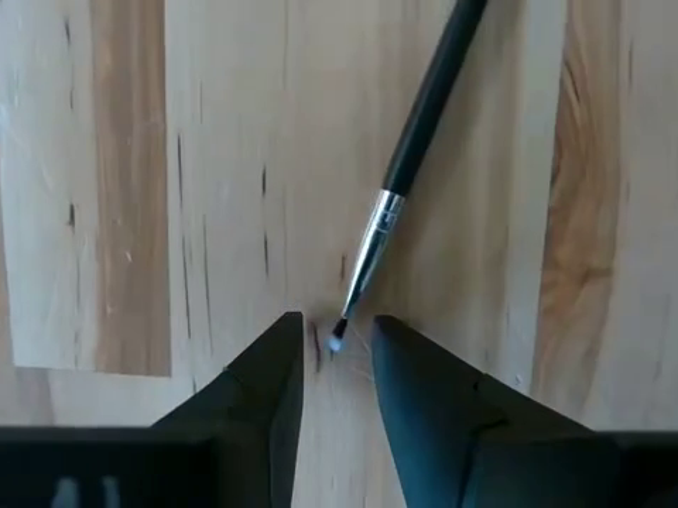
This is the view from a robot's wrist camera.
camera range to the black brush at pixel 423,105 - 10.0 centimeters
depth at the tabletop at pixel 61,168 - 10.7 centimeters
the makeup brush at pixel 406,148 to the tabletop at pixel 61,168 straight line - 8.3 centimeters
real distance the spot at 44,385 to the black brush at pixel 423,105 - 11.9 centimeters
